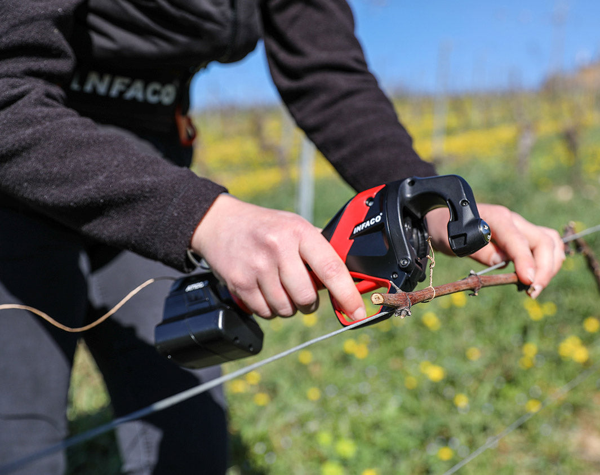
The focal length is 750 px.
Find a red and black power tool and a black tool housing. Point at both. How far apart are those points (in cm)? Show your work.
Red and black power tool: pixel (356, 240), depth ≈ 59.3 cm
Black tool housing: pixel (204, 324), depth ≈ 62.9 cm
Gap in the image plane ≈ 14.3 cm
Depth gap = 62.9 - 59.3 = 3.6 cm
Distance = √(gap in the image plane² + depth gap²) = √(14.3² + 3.6²) = 14.7 cm
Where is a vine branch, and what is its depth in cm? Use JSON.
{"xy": [440, 290], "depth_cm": 58.2}
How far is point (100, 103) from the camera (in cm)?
69.9
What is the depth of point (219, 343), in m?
0.635
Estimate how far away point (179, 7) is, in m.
0.645
